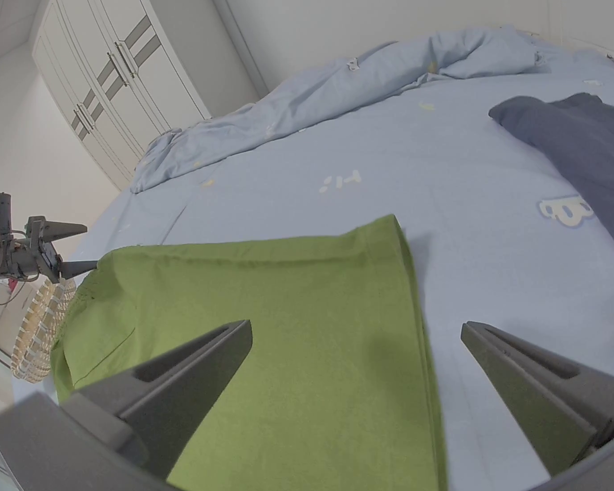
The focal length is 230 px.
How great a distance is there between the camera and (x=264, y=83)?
4.321 ft

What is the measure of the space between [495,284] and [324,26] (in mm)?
1482

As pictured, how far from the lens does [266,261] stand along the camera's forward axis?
20.3cm

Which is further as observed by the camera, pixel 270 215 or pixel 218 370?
pixel 270 215

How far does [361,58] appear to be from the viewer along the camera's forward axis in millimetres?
416

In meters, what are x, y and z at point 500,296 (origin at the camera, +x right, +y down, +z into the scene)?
(0.115, 0.035, 0.109)

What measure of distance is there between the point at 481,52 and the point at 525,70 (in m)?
0.098

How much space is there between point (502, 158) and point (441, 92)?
244 millimetres

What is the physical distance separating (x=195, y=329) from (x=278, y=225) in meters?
0.130

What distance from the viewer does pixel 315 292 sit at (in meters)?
0.168

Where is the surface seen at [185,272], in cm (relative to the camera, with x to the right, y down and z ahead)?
(-13.5, 3.2, 24.7)

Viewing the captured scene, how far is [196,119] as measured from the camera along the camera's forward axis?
109.7 cm

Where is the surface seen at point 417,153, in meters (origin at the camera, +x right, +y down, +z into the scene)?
(0.126, -0.105, 0.229)

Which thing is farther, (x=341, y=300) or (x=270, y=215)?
(x=270, y=215)

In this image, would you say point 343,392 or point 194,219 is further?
point 194,219

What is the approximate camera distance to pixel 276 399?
13.2 cm

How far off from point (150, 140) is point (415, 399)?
5.876ft

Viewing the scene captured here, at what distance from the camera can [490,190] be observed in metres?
0.154

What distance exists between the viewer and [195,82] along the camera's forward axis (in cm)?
94.5

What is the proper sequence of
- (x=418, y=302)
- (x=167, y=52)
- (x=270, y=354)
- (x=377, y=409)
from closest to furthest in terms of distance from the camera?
(x=377, y=409) < (x=418, y=302) < (x=270, y=354) < (x=167, y=52)

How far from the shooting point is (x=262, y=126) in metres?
0.474

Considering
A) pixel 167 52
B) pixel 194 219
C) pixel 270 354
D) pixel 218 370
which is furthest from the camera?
pixel 167 52

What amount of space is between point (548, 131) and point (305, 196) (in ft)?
0.901
